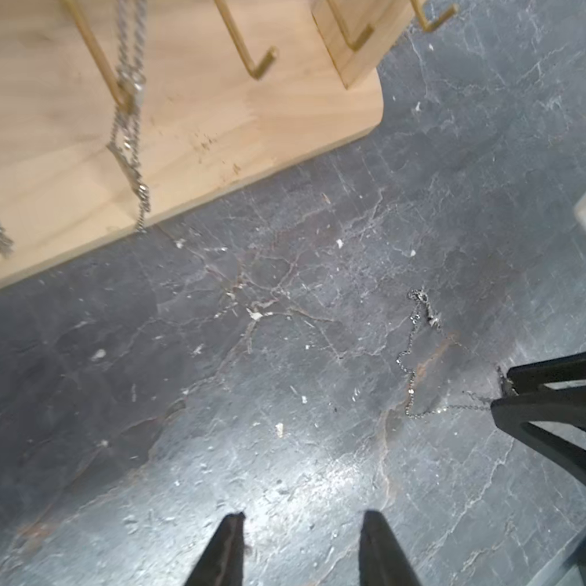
Prompt: How far in the gripper's pointing direction does the jewelry display stand at pixel 52,184 lie beyond the fingertips in mm? Leave out the unit.
Response: 98

Prompt: For alignment with the jewelry display stand at pixel 52,184, how should the TCP move sideways and vertically in the tool frame in mm? Leave out the unit. Use signs: + is right and up.
Response: [-97, 64]

